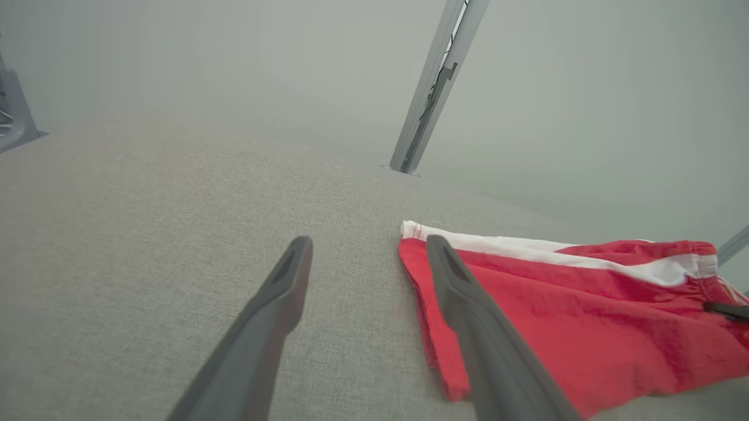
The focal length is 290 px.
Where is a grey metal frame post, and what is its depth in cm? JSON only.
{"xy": [440, 72], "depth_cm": 59.1}
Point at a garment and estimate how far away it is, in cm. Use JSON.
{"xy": [599, 302], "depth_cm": 22.8}
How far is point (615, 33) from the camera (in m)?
0.523
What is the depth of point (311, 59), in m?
0.582
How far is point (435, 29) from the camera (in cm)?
54.1
